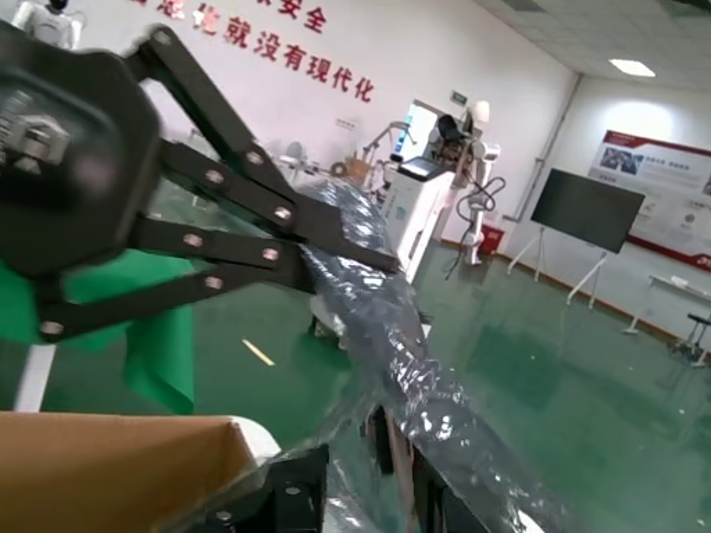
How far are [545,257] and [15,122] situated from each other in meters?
7.54

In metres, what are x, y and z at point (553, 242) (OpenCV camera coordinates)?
(2.582, -0.322, 7.165)

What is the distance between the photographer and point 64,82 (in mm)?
142

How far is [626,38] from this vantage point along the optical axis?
5.88 meters

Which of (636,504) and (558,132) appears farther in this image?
(558,132)

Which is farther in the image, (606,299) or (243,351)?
(606,299)

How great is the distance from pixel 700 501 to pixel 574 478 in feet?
2.62

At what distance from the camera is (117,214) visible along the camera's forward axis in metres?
0.15

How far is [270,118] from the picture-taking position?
18.820 feet

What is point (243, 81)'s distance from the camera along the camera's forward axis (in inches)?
215.92

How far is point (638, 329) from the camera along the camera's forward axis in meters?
6.43

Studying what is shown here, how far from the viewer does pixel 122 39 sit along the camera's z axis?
4.91 metres

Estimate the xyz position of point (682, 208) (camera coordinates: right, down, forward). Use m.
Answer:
(3.809, -0.675, 6.373)

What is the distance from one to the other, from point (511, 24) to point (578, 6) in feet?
3.82

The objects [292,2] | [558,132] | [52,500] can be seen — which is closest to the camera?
[52,500]

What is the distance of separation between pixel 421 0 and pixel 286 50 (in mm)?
1713

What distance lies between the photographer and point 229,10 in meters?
5.19

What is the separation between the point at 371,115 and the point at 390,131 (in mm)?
286

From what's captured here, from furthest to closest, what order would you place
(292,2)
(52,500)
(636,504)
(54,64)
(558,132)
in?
(558,132) > (292,2) > (636,504) > (52,500) > (54,64)

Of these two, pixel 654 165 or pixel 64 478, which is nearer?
pixel 64 478

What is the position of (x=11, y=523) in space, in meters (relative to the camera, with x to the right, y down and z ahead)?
(-0.259, 0.194, 0.404)

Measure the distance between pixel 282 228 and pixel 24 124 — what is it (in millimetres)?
78

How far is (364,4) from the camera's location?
5.75 m
